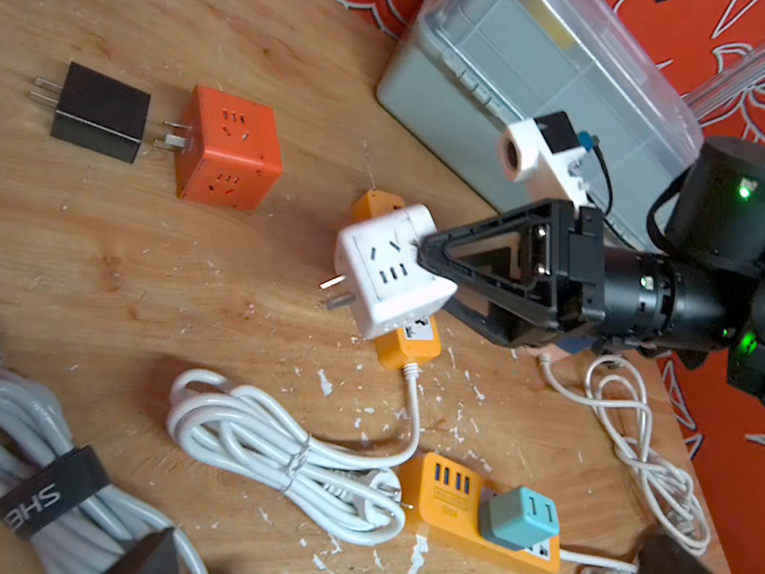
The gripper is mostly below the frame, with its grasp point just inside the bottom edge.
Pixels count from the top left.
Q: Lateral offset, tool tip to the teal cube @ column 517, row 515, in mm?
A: 85 millimeters to the right
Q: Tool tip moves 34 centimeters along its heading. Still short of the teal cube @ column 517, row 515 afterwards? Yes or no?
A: no
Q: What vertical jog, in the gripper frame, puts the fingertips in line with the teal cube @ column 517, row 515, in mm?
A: 214 millimeters down
